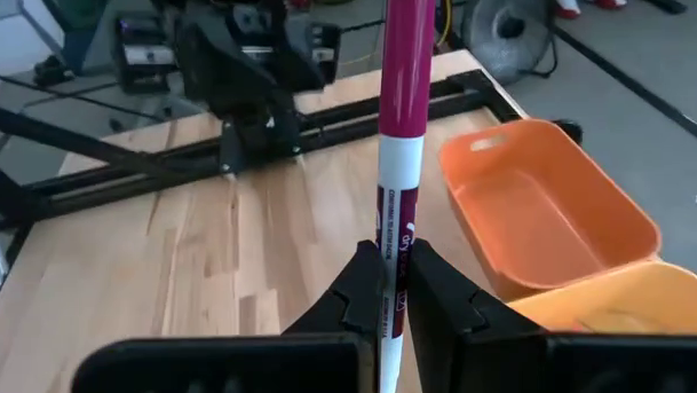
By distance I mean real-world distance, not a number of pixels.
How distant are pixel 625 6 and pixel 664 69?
0.81m

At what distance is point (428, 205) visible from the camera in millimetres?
474

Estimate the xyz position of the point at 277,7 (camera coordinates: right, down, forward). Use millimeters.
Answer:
(-58, -156, 306)

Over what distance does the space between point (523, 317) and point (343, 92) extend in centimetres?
65.1

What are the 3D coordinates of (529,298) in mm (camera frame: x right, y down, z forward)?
(145, 82, 294)

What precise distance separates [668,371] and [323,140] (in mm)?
557

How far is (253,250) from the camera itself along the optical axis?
1.548 ft

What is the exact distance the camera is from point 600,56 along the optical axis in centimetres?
209.7

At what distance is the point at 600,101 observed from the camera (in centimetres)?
185.1

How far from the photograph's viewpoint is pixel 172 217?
1.750ft

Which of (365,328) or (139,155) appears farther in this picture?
(139,155)

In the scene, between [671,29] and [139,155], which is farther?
[671,29]

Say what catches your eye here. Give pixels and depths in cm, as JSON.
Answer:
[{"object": "magenta-and-white marker", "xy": [405, 91], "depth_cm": 8.6}]

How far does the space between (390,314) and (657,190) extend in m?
1.80

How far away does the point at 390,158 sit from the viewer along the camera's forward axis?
9.3 cm

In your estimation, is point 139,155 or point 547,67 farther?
point 547,67

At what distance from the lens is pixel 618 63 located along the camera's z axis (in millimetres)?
2037

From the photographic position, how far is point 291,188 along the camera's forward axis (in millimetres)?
536
